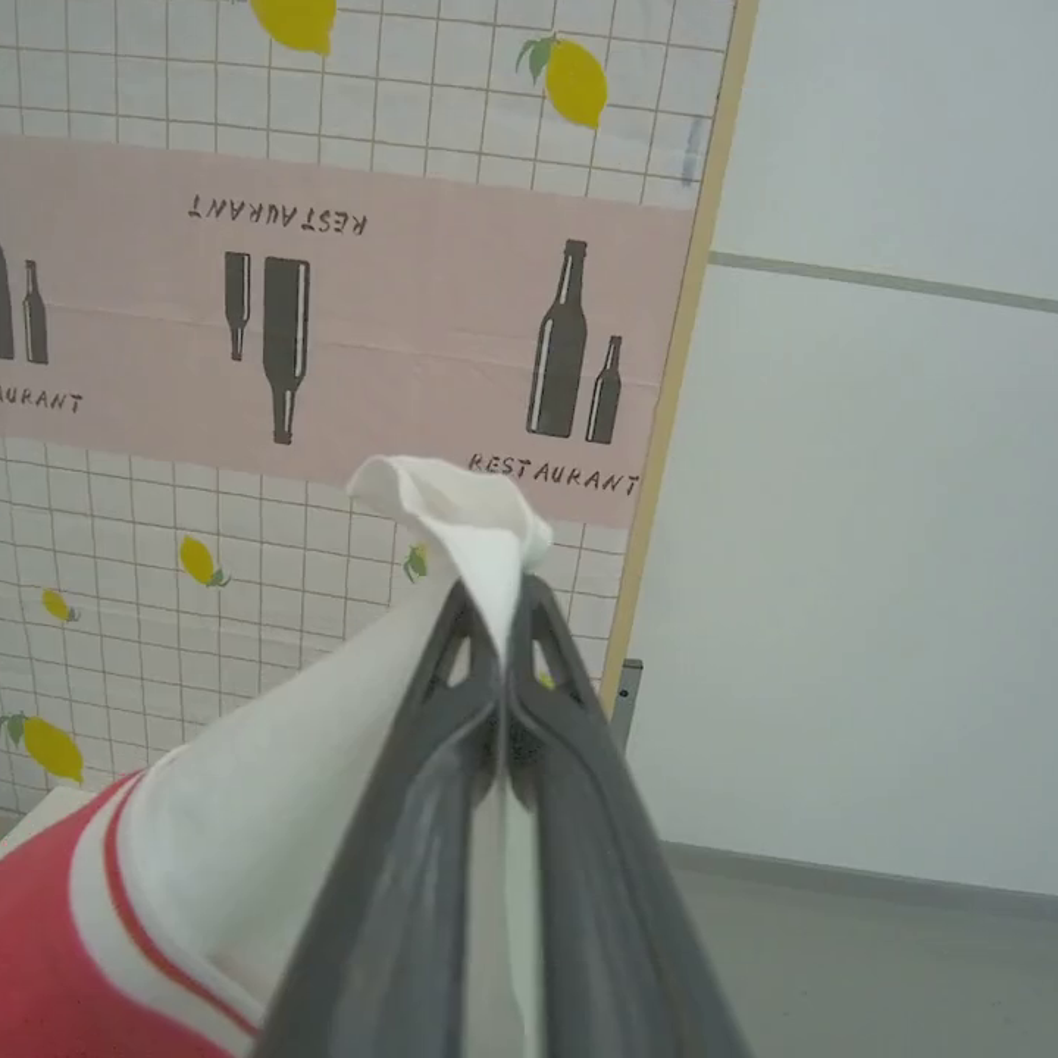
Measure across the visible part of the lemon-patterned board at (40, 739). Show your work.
Real size ≈ 11.7 cm
Edge pixels: (8, 715), (82, 771)
Size in the image = √((82 − 8)² + (771 − 715)²) = 93 px
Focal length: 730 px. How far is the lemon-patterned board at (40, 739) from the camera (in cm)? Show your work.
Depth = focal length × real size ÷ size in the image = 730 × 11.7 ÷ 93 = 91.8 cm
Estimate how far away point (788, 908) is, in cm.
103.6
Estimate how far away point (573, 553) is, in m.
0.757
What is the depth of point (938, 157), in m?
0.755
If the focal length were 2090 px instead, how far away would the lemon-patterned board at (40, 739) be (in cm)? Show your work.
Depth = focal length × real size ÷ size in the image = 2090 × 11.7 ÷ 93 = 262.9 cm
